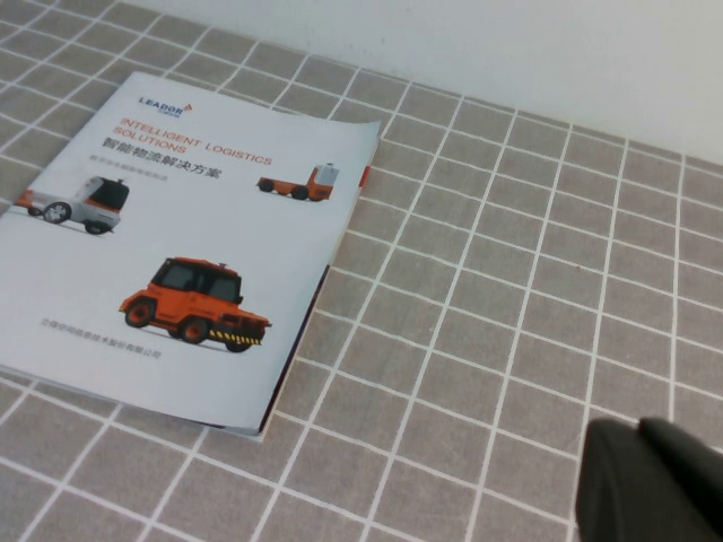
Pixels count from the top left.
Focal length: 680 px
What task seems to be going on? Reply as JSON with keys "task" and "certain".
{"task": "possibly approaching a brochure to pick it up or move it", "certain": false}
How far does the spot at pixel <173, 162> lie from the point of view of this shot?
50.4 cm
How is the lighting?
The lighting is soft and fairly even, with no harsh shadows.
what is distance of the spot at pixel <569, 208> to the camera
52.6 cm
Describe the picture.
A white brochure titled "Intelligent Logistics Solutions", with orange and white vehicles on its cover, lies on a grey surface with a white grid, and a dark object pokes in at the bottom right.
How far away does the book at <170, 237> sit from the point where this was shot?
45.2 cm
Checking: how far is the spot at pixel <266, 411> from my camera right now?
36.9 cm
